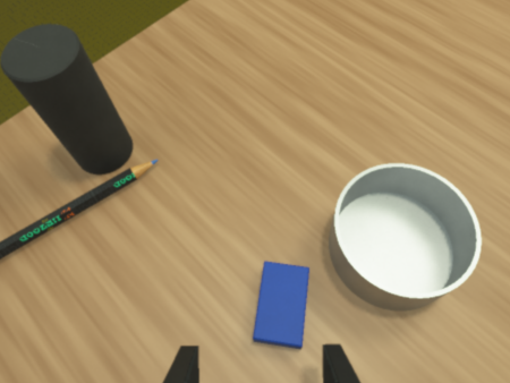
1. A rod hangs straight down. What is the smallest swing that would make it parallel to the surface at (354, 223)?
90°.
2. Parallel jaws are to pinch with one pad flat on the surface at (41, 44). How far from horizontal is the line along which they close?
90°.
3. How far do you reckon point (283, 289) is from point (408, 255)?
6 cm.
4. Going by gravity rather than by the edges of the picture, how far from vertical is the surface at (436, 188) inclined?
0°.
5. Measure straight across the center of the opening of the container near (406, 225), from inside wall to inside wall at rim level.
6 cm.
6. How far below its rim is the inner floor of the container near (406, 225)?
3 cm.
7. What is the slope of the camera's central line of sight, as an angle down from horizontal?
64°.
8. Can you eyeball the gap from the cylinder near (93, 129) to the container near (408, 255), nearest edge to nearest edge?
12 cm.
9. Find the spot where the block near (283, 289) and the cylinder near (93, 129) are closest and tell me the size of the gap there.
10 cm.
